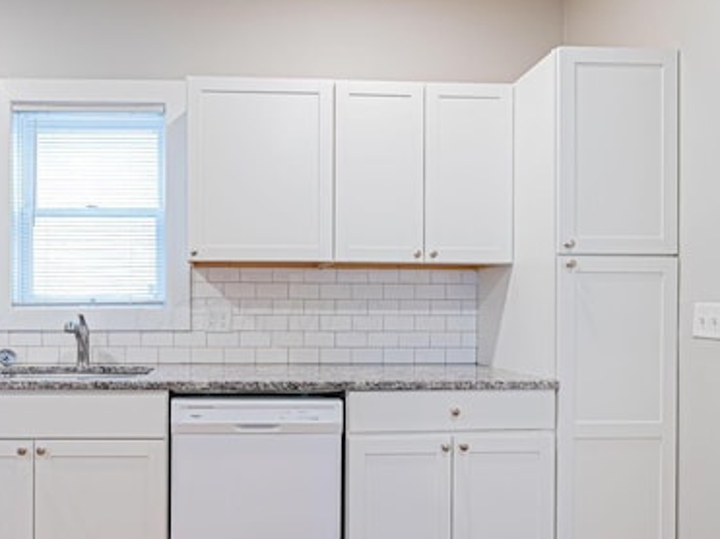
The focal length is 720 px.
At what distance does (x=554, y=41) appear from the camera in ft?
11.3

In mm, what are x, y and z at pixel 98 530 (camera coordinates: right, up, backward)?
(-888, -889, -2292)

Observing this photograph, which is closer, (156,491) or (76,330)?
(156,491)

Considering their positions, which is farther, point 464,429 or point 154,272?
point 154,272

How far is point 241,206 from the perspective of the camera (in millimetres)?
2763

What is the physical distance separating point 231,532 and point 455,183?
1.58 metres

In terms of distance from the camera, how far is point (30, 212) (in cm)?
299

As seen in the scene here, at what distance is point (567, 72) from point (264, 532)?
1.90m

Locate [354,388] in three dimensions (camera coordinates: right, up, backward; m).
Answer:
(-0.02, -0.41, -2.48)

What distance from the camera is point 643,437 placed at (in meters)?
2.64

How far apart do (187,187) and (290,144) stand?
49 centimetres

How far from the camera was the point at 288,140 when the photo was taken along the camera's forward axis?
9.19 ft

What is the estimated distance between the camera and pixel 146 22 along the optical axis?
3.12 m

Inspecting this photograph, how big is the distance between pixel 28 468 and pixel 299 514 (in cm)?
94

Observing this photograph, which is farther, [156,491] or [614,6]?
[614,6]

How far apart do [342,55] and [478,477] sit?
1896 millimetres

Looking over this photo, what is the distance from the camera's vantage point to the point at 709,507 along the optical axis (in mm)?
2486

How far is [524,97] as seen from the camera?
291 centimetres

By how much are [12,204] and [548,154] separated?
7.14 feet

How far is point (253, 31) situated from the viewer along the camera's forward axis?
3.20 m

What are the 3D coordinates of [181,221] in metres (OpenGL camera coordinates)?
(-0.78, 0.21, -3.07)
